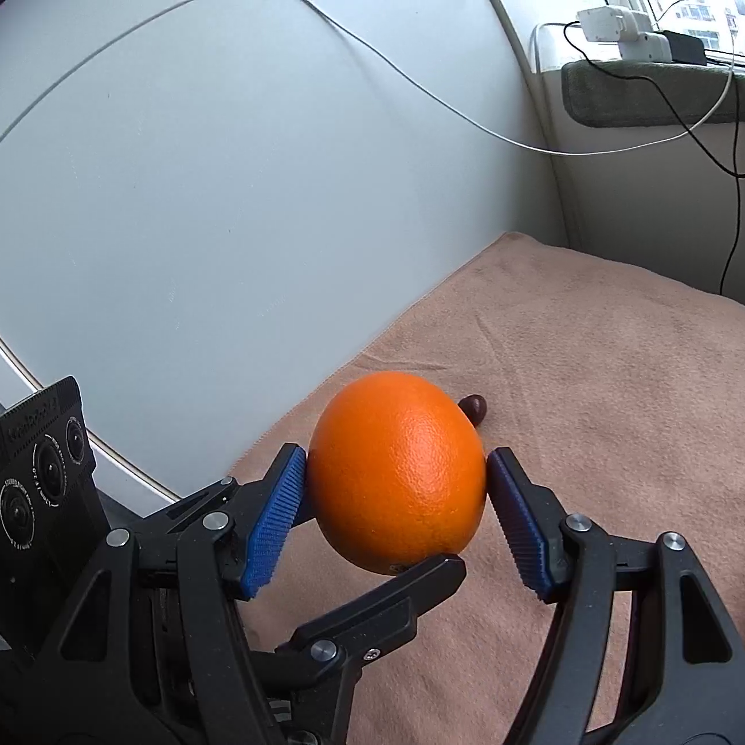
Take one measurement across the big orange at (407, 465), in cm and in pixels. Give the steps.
Actual span ≈ 5.9 cm
Opposite edges: (309, 498), (480, 441)
Span in the image = √((480 − 309)² + (498 − 441)²) = 180 px
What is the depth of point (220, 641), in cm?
4.0
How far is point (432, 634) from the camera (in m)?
0.151
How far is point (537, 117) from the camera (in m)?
0.362
